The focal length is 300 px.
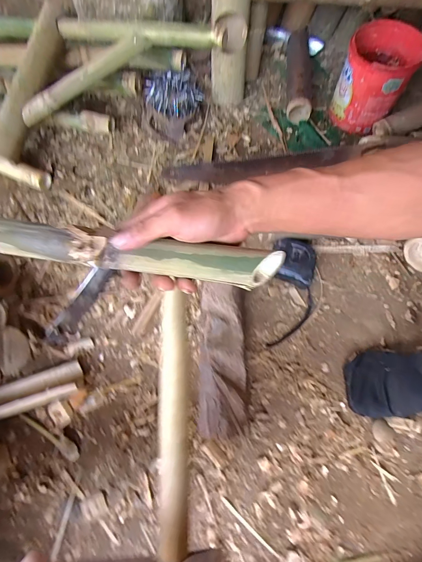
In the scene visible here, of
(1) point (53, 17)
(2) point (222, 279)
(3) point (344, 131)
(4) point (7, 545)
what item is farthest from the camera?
(3) point (344, 131)

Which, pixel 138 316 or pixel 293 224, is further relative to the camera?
pixel 138 316

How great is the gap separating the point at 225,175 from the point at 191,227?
1.330 feet

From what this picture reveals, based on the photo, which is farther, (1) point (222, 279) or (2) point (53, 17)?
(2) point (53, 17)

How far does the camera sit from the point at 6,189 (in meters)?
0.646

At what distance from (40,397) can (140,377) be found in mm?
147

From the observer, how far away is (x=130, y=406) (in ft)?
1.567

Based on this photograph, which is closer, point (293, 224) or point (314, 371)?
point (293, 224)

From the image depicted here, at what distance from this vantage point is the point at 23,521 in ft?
1.386

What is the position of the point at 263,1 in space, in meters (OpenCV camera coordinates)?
(0.102, -0.548, 0.594)

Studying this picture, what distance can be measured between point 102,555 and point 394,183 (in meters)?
0.562

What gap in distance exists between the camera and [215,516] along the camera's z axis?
0.421m

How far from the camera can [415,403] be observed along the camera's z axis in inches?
17.15

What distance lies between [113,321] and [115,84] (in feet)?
1.733

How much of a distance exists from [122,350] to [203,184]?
14.23 inches

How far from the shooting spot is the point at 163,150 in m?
0.687

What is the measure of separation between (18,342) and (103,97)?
0.598 meters

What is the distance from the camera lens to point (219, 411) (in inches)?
16.79

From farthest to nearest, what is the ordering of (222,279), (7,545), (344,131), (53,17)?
(344,131)
(53,17)
(7,545)
(222,279)

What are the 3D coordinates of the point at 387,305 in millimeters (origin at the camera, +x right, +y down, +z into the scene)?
(319, 45, 547)

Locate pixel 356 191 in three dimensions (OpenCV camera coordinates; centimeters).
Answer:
(13.1, -8.1, 27.2)

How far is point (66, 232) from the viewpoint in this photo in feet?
0.901

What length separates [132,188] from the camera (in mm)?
656
